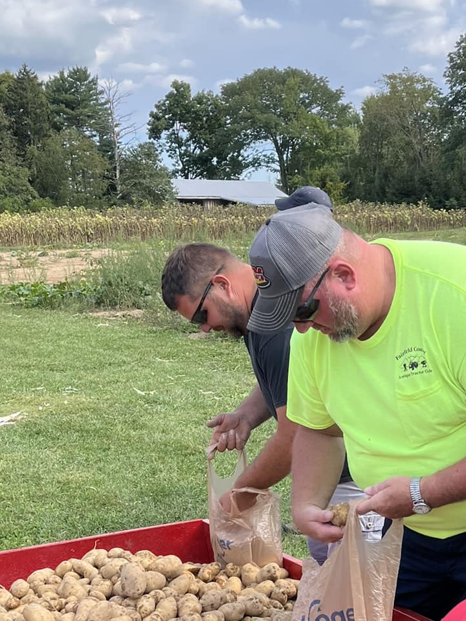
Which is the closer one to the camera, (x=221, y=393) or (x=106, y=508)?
(x=106, y=508)

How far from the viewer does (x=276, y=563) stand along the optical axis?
352 cm

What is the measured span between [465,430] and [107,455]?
16.5ft

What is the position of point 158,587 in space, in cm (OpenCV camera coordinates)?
(-27, 99, 334)

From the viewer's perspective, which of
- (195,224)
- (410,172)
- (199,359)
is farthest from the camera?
(410,172)

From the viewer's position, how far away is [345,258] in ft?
7.63

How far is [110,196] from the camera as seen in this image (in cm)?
6990

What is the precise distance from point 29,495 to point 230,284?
11.0ft

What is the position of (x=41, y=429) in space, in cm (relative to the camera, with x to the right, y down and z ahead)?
(-159, 101, 799)

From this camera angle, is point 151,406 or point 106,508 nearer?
point 106,508

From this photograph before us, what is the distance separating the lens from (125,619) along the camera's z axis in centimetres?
302

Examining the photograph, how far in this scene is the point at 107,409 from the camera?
28.5ft

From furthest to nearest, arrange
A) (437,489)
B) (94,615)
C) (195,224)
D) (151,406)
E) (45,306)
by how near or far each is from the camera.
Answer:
1. (195,224)
2. (45,306)
3. (151,406)
4. (94,615)
5. (437,489)

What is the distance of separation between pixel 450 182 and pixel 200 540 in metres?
56.9

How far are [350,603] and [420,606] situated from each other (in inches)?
16.0

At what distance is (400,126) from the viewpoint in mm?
67763

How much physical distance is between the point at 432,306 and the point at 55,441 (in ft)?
18.8

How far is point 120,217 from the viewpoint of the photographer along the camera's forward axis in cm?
3540

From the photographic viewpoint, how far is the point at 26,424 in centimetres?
823

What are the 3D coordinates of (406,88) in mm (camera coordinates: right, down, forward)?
(12666, -15973, 70767)

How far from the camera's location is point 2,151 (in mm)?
72397

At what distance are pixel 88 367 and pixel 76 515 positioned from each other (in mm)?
5137

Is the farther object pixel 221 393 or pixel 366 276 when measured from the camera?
pixel 221 393
